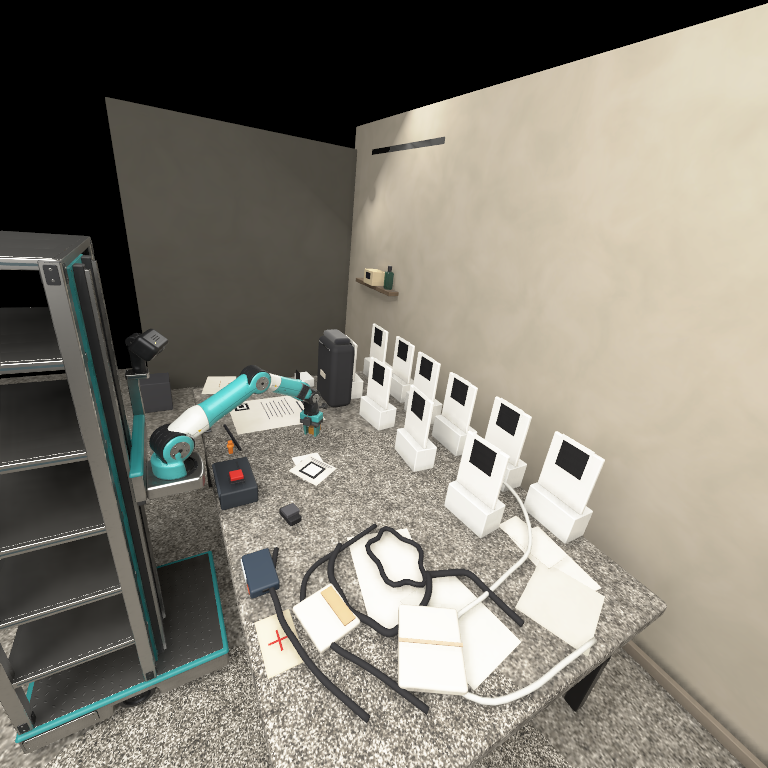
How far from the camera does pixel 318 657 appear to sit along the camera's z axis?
101.6cm

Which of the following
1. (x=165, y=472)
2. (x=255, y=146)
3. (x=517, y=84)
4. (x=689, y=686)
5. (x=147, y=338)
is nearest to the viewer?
(x=165, y=472)

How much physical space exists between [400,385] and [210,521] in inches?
57.09

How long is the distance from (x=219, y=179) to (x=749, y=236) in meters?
3.59

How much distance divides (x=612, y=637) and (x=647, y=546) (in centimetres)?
80.8

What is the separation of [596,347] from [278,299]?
3.09m

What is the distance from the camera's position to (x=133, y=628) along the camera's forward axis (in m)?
1.28

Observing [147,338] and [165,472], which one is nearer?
[165,472]

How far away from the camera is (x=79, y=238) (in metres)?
1.14

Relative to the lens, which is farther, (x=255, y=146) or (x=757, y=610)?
(x=255, y=146)

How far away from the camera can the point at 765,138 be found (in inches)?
50.34

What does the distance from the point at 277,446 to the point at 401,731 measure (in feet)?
4.11

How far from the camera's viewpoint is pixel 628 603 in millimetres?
1272

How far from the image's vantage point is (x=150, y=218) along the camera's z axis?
316.2 cm

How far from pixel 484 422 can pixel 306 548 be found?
1639 millimetres

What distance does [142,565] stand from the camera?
50.96 inches

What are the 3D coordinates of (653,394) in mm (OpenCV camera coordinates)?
(1197, 47, 1668)

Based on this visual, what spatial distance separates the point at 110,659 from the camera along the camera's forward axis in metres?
1.46

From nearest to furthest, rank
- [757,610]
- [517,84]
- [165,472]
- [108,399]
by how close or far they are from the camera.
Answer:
[108,399] → [165,472] → [757,610] → [517,84]

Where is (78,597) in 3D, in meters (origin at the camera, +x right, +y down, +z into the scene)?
(-0.944, 0.660, 1.160)

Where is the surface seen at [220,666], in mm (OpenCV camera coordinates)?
(-678, 1171, 1556)

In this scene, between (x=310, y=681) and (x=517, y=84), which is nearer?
(x=310, y=681)

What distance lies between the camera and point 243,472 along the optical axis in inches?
61.05
